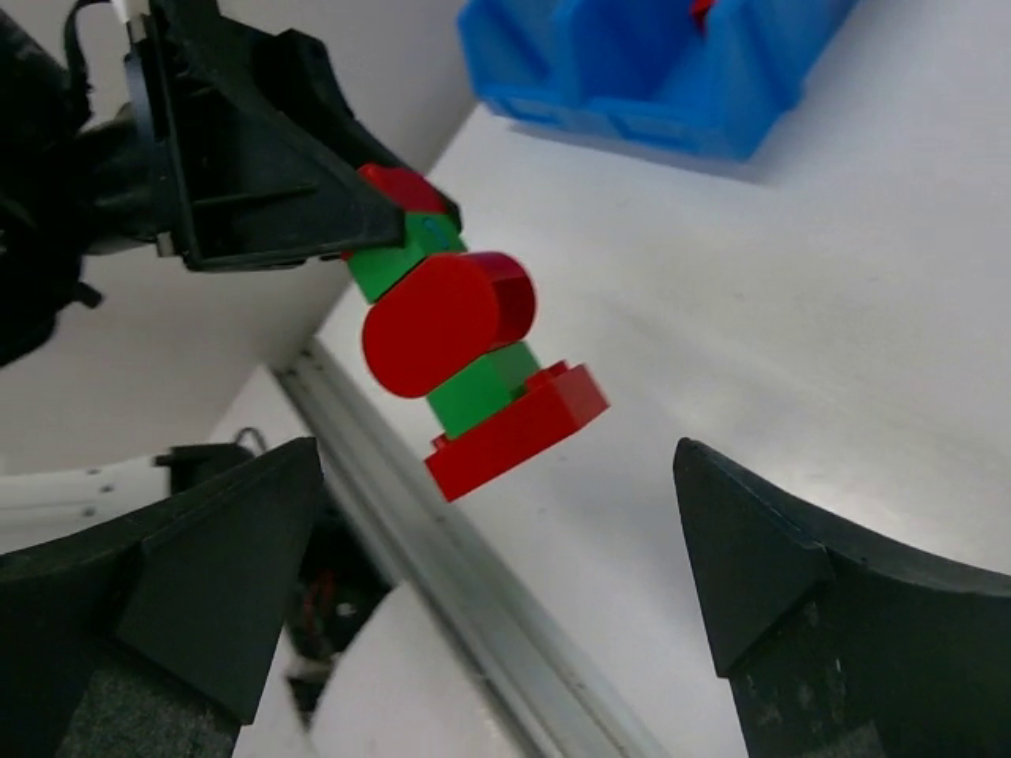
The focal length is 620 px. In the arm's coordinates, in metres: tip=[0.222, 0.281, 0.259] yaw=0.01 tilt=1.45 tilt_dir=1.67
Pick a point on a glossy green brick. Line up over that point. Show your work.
Glossy green brick: pixel (490, 382)
Going straight down, the gripper lands at: (790, 612)
Offset right in the picture ≈ -0.030 m
Offset up in the picture ≈ 0.046 m
Picture right, in the arm's axes = (cos(yaw), sin(yaw)) = (cos(0.01), sin(0.01)) = (1.000, 0.010)
Picture up, in the arm's axes = (-sin(yaw), cos(yaw)) = (-0.010, 1.000)
Move = offset right × picture right + offset up × picture up = -0.030 × (1.000, 0.010) + 0.046 × (-0.010, 1.000) = (-0.030, 0.046) m
Goal = tip + move = (0.222, 0.281) + (-0.030, 0.046) = (0.192, 0.327) m
Length of the move = √((-0.030)² + 0.046²) = 0.055 m
Lined up before moving (within 0.02 m)? 0.055 ≥ 0.02, so no
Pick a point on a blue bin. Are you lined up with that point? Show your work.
Blue bin: pixel (623, 70)
Going straight down, the gripper lands at: (790, 612)
Offset right in the picture ≈ -0.024 m
Offset up in the picture ≈ 0.410 m
Picture right, in the arm's axes = (cos(yaw), sin(yaw)) = (cos(0.01), sin(0.01)) = (1.000, 0.010)
Picture up, in the arm's axes = (-sin(yaw), cos(yaw)) = (-0.010, 1.000)
Move = offset right × picture right + offset up × picture up = -0.024 × (1.000, 0.010) + 0.410 × (-0.010, 1.000) = (-0.028, 0.410) m
Goal = tip + move = (0.222, 0.281) + (-0.028, 0.410) = (0.194, 0.691) m
Length of the move = √((-0.028)² + 0.410²) = 0.411 m
Lined up (within 0.02 m)? 0.411 ≥ 0.02, so no
